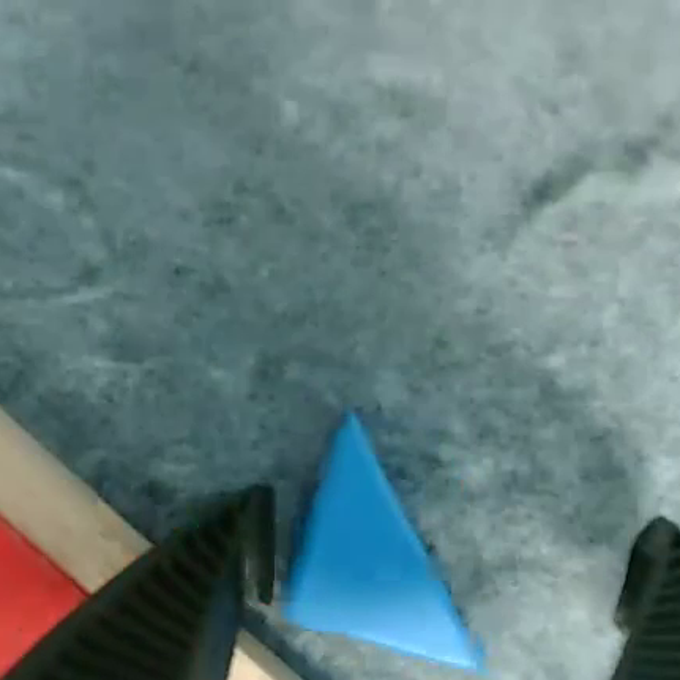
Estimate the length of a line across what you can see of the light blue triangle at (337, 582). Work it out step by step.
True span ≈ 2.4 cm
Edge pixels: (284, 611), (420, 539)
Span in the image = sqrt((420 - 284)^2 + (611 - 539)^2) = 154 px
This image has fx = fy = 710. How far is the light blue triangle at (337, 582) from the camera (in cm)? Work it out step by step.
Distance = focal length * true span / span in the image = 710 * 2.4 / 154 = 11.1 cm
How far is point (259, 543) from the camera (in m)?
0.11
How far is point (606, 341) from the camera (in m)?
0.12
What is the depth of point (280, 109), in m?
0.11
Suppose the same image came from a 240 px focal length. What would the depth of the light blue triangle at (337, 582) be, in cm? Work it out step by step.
Distance = focal length * true span / span in the image = 240 * 2.4 / 154 = 3.7 cm
